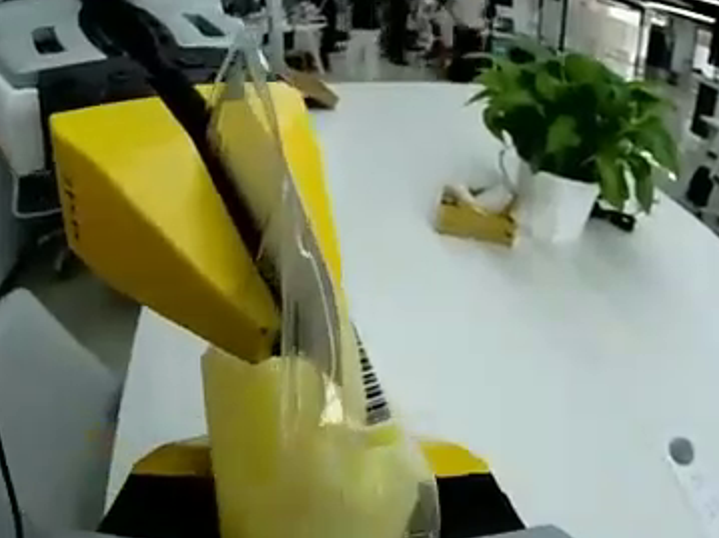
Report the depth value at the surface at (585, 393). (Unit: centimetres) It's 43.2 cm away.
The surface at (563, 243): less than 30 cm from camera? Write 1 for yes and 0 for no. 0
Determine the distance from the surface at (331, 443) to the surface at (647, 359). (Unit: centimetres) roughly 57.9 cm
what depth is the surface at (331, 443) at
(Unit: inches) Somewhere near 2.4 in.
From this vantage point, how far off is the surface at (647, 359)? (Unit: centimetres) I'd estimate 46.9 cm.
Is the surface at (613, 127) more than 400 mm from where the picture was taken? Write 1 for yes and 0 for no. 1
